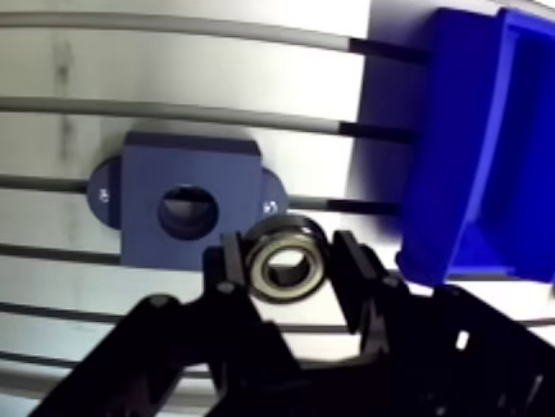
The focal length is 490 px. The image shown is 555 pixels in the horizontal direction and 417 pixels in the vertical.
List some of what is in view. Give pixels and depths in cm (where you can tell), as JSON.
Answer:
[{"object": "bearing", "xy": [285, 264]}, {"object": "blue bin", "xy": [506, 149], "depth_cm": 30.9}, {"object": "housing", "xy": [190, 168], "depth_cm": 25.9}, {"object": "table", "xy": [45, 35], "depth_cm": 23.5}]

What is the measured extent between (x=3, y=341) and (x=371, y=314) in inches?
11.93

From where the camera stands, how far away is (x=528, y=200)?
1.004 ft

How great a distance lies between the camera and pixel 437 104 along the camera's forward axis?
10.56 inches

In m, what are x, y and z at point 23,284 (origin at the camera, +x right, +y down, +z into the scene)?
(-0.171, 0.053, 0.301)

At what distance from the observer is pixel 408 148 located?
0.30 metres

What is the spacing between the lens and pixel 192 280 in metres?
0.32

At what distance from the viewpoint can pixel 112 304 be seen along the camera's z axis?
318 mm

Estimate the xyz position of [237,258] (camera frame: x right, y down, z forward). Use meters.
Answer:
(-0.012, 0.016, 0.155)

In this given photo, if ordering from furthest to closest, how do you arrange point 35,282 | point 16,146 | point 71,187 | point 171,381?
point 35,282
point 71,187
point 16,146
point 171,381

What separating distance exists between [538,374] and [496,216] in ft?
0.80

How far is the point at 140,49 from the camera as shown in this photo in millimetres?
249

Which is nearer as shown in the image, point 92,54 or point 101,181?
point 92,54

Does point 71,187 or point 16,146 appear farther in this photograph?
point 71,187

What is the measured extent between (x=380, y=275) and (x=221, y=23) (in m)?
0.17

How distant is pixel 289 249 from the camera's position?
6.90 inches

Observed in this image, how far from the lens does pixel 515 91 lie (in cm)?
29.3

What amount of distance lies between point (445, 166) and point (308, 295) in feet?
0.41
